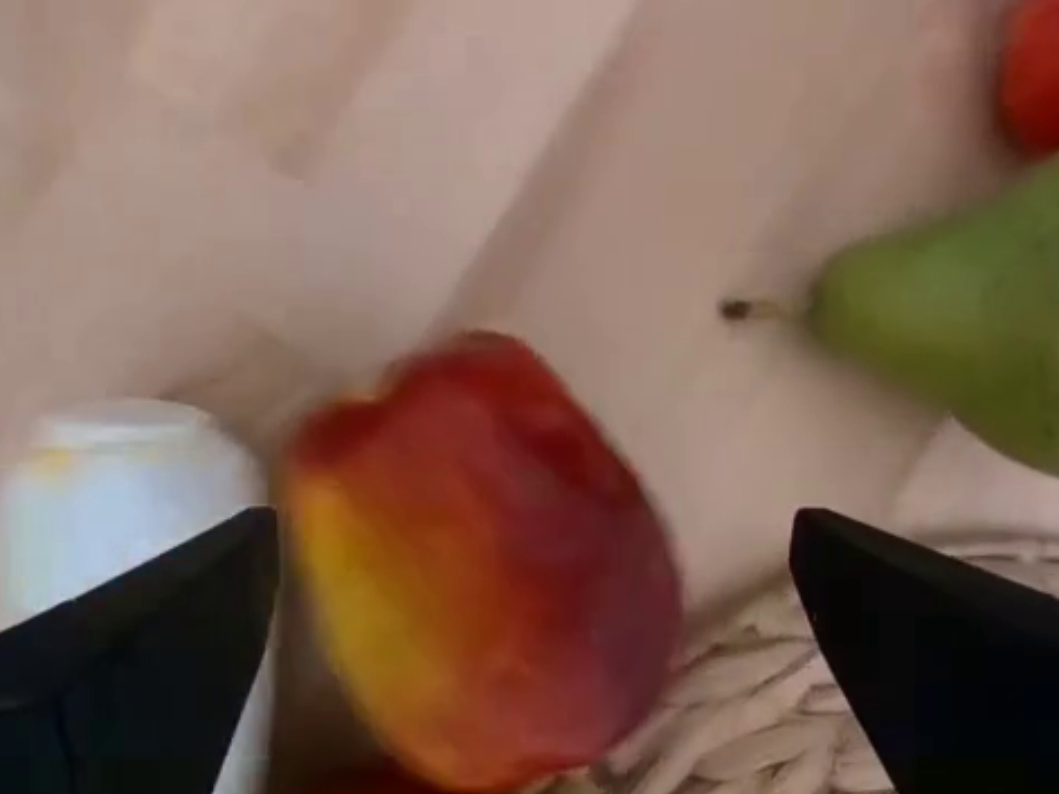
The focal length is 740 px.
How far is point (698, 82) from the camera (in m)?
0.182
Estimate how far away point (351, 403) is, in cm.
13.5
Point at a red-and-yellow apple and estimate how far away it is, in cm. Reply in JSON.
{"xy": [484, 565], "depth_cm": 11.7}
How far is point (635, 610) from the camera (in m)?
0.123
